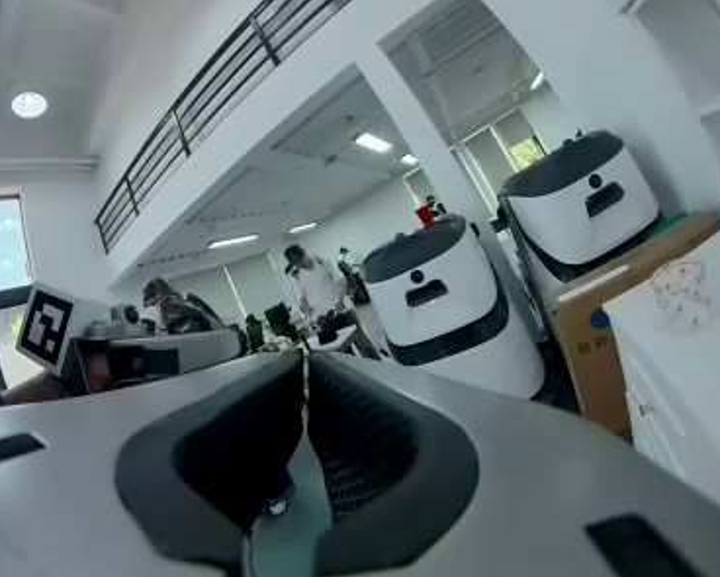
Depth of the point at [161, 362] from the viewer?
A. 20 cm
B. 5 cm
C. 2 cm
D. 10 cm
A
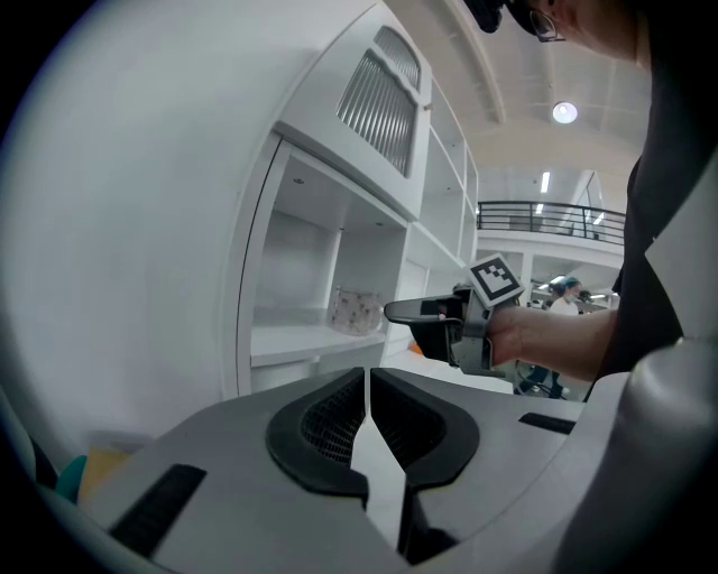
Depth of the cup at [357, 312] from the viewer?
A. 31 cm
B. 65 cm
A
